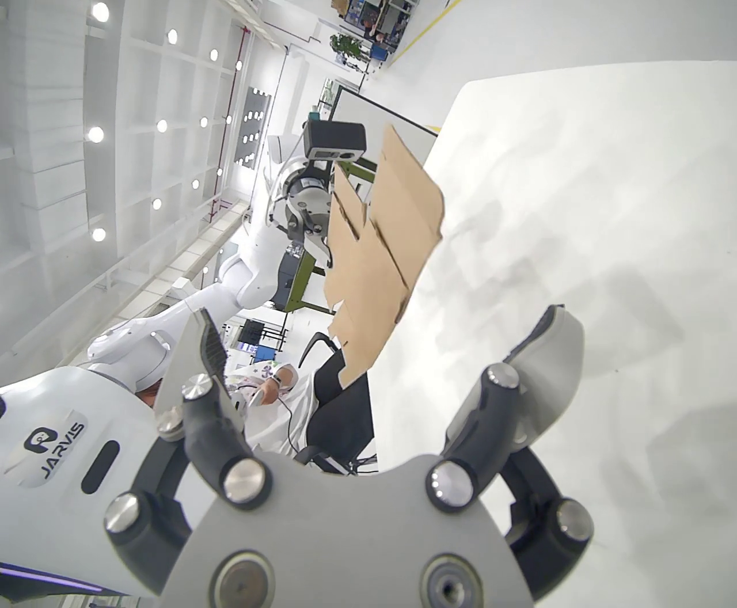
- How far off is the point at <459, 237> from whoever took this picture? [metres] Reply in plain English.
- Maybe 0.4 metres.
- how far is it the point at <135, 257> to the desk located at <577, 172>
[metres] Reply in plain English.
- Just about 6.4 metres.
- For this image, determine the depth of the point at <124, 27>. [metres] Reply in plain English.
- 3.4 metres.
